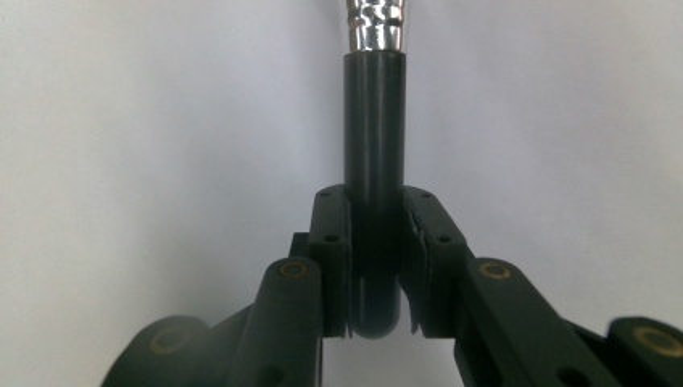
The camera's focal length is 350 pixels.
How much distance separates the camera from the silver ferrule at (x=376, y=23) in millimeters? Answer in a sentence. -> The estimated depth of the silver ferrule at (x=376, y=23) from the camera is 71 mm.
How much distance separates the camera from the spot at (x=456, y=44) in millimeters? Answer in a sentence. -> The estimated depth of the spot at (x=456, y=44) from the camera is 138 mm.
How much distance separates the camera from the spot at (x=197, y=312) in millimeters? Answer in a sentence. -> The estimated depth of the spot at (x=197, y=312) from the camera is 135 mm.
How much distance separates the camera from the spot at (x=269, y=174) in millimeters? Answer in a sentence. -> The estimated depth of the spot at (x=269, y=174) from the camera is 137 mm.
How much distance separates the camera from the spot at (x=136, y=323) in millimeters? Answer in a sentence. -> The estimated depth of the spot at (x=136, y=323) from the camera is 135 mm.
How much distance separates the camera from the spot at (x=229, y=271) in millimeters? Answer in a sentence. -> The estimated depth of the spot at (x=229, y=271) from the camera is 136 mm.
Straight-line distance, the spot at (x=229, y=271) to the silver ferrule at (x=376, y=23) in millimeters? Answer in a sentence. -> The distance separating the spot at (x=229, y=271) and the silver ferrule at (x=376, y=23) is roughly 104 mm.
